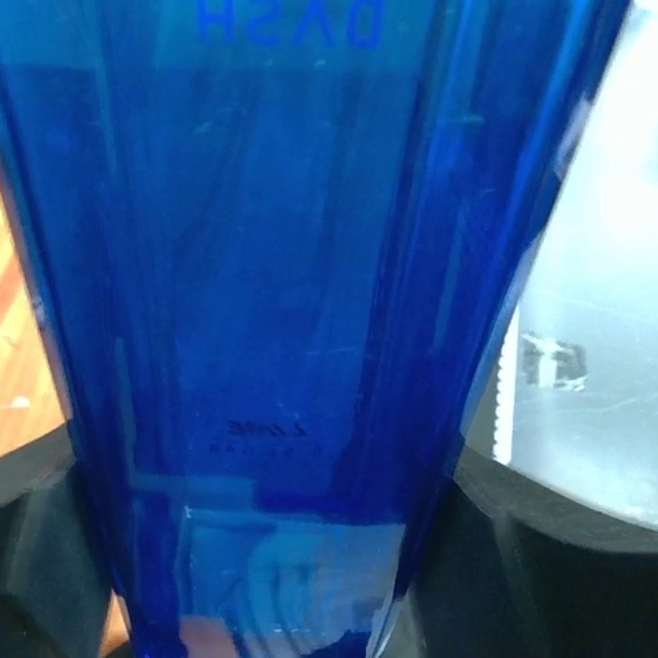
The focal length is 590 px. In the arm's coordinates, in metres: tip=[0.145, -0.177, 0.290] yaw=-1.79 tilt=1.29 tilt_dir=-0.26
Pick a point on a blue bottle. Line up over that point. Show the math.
Blue bottle: pixel (283, 161)
Going straight down, the gripper lands at: (264, 408)
Gap right in the image ~ -0.010 m (as if seen from straight overhead; perspective puts the point's pixel right of the landing spot)
Gap up in the image ~ -0.002 m
Image right, in the arm's axes = (cos(yaw), sin(yaw)) = (cos(-1.79), sin(-1.79)) = (-0.217, -0.976)
Image up, in the arm's axes = (-sin(yaw), cos(yaw)) = (0.976, -0.217)
Move = gap right * image right + gap up * image up = -0.010 * (-0.217, -0.976) + (-0.002) * (0.976, -0.217) = (0.000, 0.010) m
Goal = tip + move = (0.145, -0.177) + (0.000, 0.010) = (0.145, -0.167) m
Distance to move = sqrt(0.000**2 + 0.010**2) = 0.010 m
Lined up before the move (within 0.02 m)? 0.010 < 0.02, so yes
